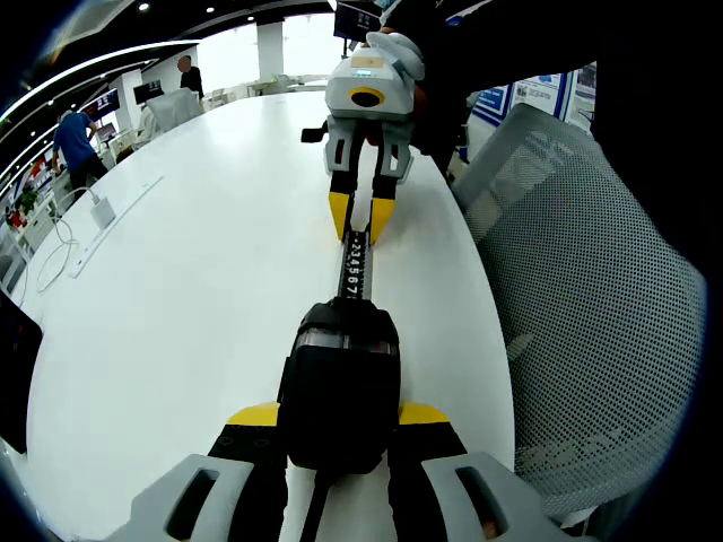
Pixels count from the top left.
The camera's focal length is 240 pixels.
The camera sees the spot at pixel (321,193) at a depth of 12 inches.
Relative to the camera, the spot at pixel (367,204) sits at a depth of 11 inches.
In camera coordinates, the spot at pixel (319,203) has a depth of 11 inches.
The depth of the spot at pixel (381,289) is 8 inches.
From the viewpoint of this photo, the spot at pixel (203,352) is 6 inches away.
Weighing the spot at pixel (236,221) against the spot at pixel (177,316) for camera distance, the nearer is the spot at pixel (177,316).
